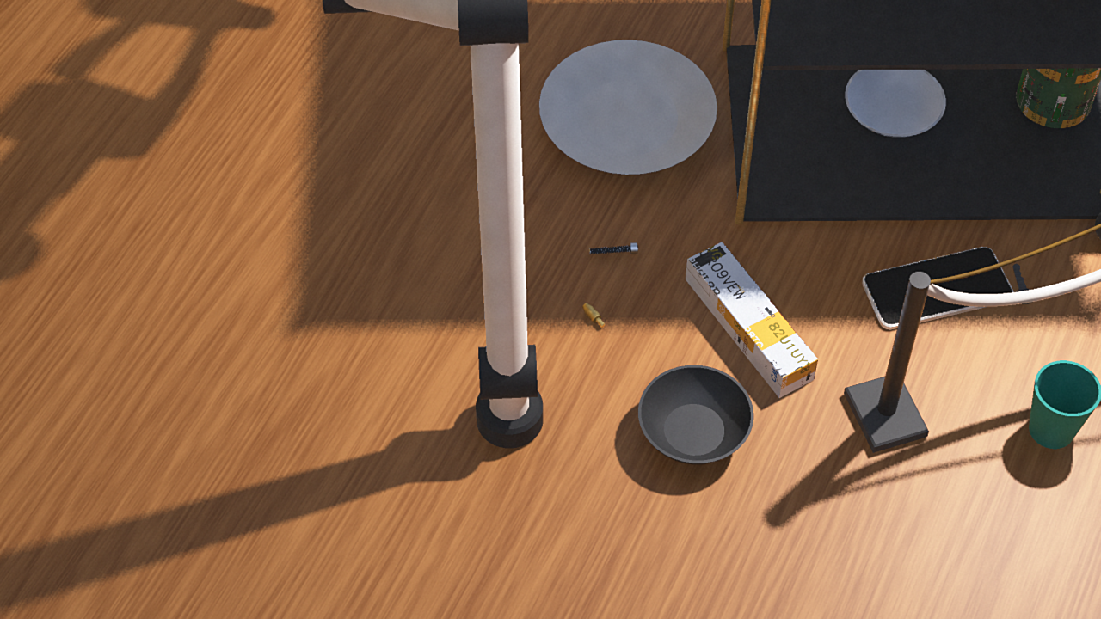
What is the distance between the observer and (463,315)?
208.0 cm

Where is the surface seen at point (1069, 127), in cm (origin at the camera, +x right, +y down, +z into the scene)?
(59.7, -20.9, 222.0)

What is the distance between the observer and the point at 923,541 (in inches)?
75.60

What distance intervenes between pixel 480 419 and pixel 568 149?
379 mm

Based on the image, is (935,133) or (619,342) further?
(935,133)

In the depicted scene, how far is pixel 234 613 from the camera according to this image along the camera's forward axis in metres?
1.88

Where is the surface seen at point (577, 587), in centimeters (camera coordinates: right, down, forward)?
(2.7, 27.3, 189.3)

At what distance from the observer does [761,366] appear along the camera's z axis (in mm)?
2022

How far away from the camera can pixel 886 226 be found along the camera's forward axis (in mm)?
2148

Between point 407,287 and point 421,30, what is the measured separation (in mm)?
381

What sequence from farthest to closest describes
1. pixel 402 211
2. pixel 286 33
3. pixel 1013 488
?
pixel 286 33 → pixel 402 211 → pixel 1013 488

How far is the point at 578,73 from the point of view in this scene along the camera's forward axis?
2.26m

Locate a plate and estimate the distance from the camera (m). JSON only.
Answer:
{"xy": [628, 107], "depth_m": 2.245}

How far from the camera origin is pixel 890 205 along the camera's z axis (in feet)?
7.08

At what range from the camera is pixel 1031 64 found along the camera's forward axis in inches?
76.54

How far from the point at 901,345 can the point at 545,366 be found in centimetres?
38.3

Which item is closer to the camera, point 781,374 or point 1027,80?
point 781,374

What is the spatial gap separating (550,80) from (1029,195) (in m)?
0.56
